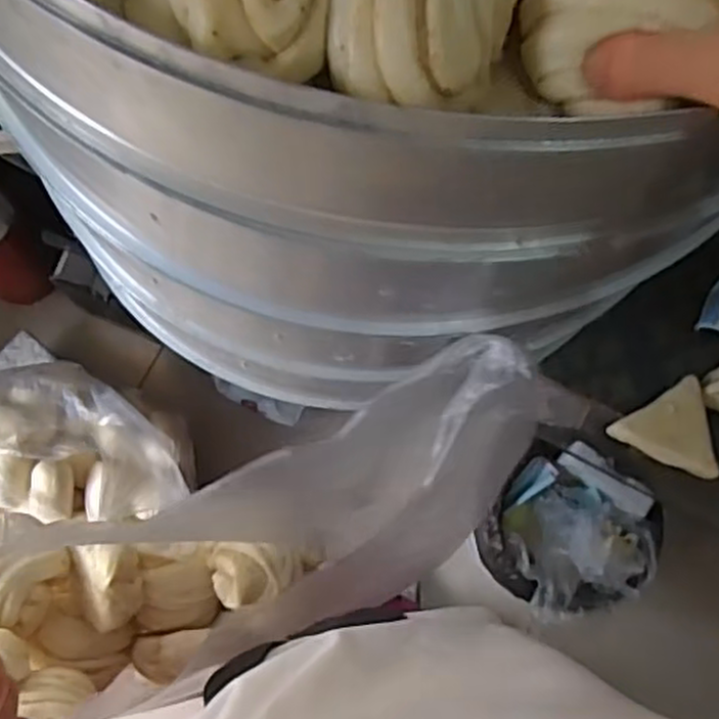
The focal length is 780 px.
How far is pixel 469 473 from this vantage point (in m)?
0.56

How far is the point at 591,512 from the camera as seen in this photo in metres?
1.11

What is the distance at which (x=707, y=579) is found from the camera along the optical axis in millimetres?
1366

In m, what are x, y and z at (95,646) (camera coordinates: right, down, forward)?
(-0.233, 0.258, 0.645)

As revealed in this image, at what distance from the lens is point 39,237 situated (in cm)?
113.2

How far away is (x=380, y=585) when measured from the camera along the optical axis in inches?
23.70

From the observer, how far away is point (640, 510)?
3.674ft

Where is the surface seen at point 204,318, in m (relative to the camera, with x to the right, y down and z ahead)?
(-0.141, -0.029, 0.693)

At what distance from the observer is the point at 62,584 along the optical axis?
0.65 meters

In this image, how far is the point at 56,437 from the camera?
105.0cm

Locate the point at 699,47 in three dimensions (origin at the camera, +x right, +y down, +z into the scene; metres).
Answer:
(0.120, -0.107, 0.302)

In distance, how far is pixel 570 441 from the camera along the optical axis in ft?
3.67
